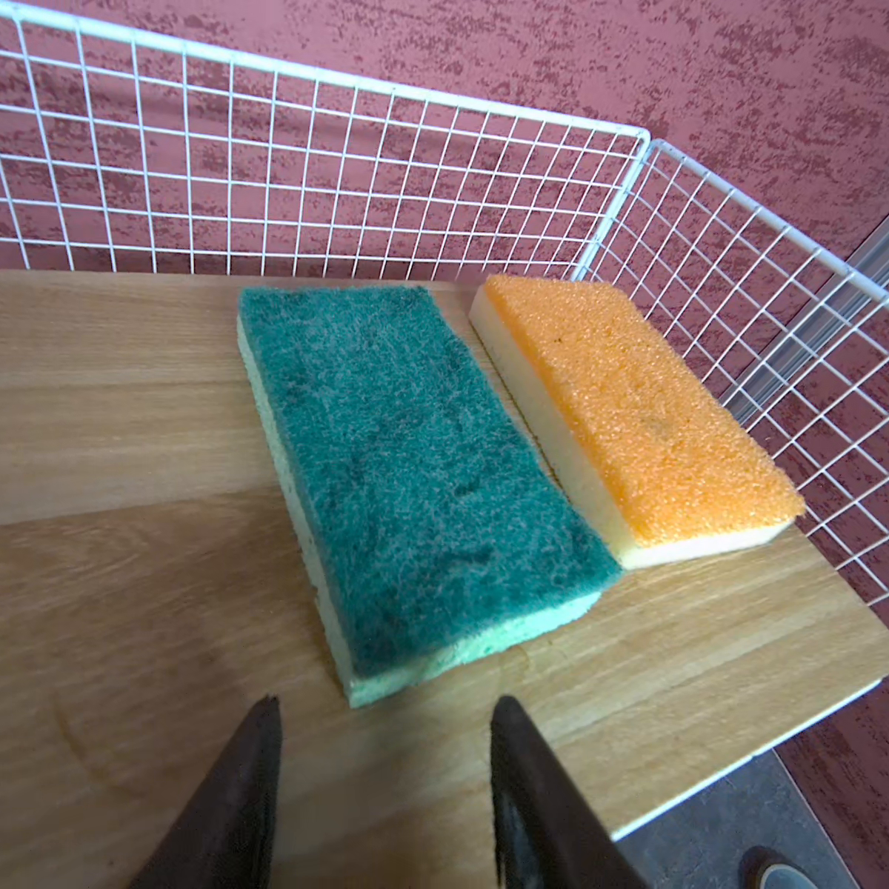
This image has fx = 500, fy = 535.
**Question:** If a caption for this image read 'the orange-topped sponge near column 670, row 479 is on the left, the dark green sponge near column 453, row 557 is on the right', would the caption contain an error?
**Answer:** yes

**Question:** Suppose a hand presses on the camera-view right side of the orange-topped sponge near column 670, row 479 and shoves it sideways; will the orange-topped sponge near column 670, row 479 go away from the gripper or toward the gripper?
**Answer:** toward the gripper

